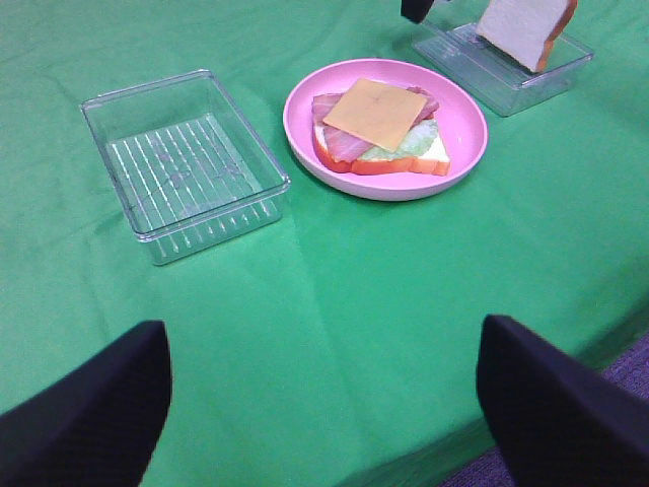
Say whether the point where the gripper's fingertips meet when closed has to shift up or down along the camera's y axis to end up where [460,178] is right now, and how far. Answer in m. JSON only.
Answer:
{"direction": "up", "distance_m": 0.073}

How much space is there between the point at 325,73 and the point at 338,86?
0.070 ft

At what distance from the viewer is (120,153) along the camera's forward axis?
0.510 metres

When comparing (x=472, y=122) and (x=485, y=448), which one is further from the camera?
(x=472, y=122)

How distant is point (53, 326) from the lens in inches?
15.15

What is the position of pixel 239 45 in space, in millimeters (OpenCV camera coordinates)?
(-107, -228, 651)

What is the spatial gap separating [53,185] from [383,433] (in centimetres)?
37.1

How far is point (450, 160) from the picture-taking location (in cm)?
51.2

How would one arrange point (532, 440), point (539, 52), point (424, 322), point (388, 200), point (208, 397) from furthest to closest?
point (539, 52)
point (388, 200)
point (424, 322)
point (208, 397)
point (532, 440)

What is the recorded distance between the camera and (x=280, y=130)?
545 millimetres

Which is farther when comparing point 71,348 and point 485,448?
point 485,448

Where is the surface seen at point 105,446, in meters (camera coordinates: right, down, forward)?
(-0.038, 0.039, 0.088)

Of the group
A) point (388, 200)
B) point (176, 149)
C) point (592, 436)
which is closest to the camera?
point (592, 436)

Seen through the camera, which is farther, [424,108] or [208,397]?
[424,108]

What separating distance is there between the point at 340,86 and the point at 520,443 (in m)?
0.516

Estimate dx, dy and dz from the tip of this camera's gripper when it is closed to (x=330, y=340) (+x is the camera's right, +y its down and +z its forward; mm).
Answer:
(6, 61, 268)

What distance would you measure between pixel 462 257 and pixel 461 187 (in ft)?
0.290

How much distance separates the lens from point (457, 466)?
0.407m

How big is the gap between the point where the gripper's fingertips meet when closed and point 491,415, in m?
0.041

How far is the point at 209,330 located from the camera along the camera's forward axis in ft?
1.276

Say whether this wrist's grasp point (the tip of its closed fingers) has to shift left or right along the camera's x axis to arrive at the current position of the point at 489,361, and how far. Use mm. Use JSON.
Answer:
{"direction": "right", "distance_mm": 38}

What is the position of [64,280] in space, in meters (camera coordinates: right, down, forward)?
(-0.210, 0.048, 0.411)

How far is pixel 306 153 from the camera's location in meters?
0.506

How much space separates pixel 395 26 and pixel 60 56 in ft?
1.425

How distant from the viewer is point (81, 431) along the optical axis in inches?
3.10

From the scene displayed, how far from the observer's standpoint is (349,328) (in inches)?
15.62

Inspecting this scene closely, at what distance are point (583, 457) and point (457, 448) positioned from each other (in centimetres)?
34.4
